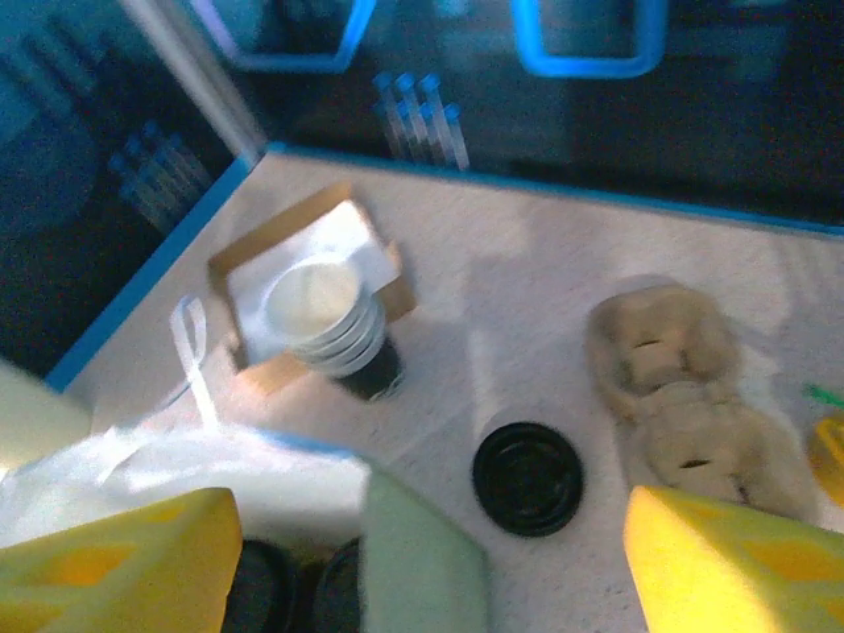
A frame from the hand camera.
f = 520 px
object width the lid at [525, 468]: 8.7cm
